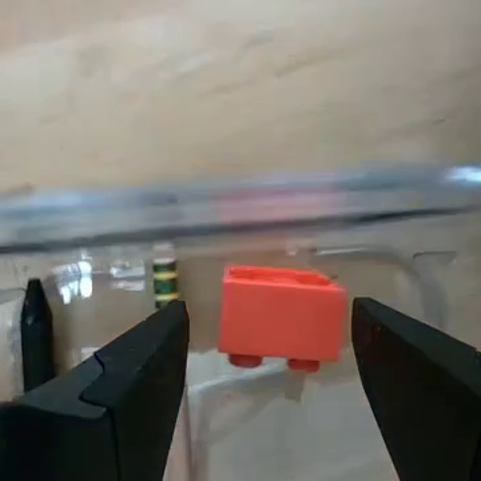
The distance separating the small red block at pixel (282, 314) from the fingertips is 0.1in.
